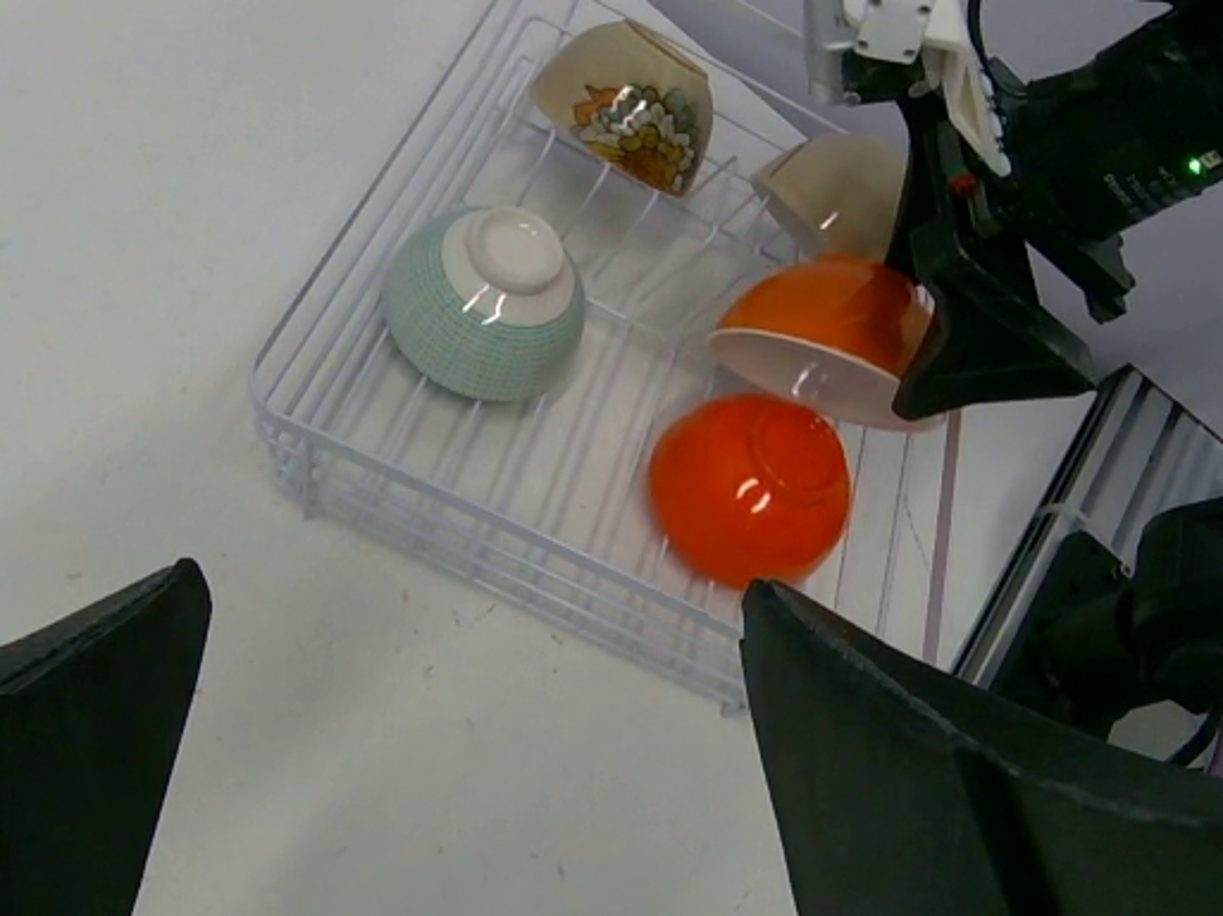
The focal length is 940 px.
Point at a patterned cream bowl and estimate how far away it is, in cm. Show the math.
Position in the image: (621, 84)
Endpoints: (563, 49), (704, 146)
Apparent size = √((704 - 563)² + (146 - 49)²) = 171 px
True size ≈ 9.7 cm
Distance = focal length × true size / apparent size = 940 × 9.7 / 171 = 53.3 cm
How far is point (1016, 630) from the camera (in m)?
0.56
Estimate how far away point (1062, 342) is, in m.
0.34
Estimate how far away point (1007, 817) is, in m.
0.07
